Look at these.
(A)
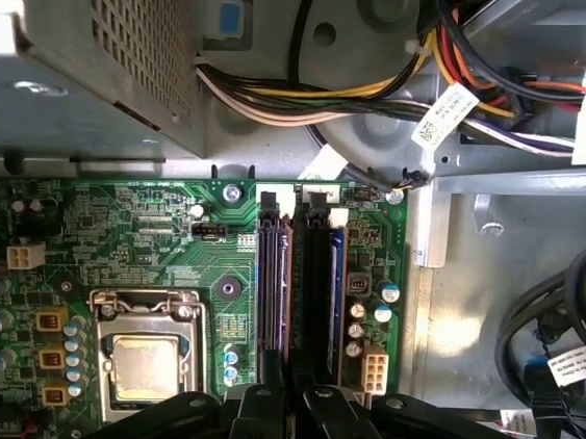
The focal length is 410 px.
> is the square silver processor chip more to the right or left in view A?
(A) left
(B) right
(A) left
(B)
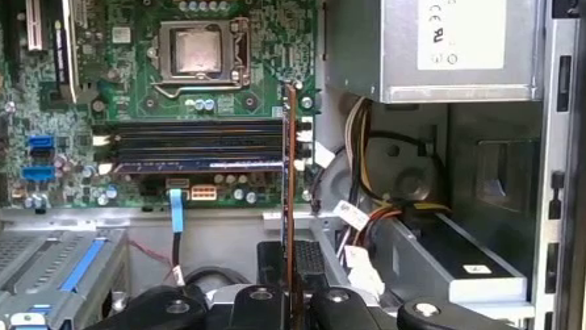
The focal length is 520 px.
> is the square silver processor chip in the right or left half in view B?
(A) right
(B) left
(B) left
